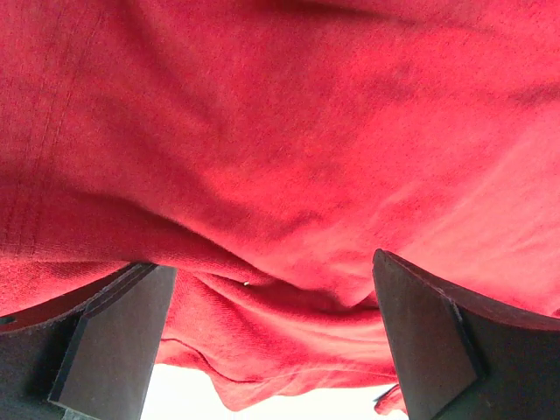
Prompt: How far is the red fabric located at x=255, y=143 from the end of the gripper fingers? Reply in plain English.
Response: The separation between the fingertips and the red fabric located at x=255, y=143 measures 50 mm.

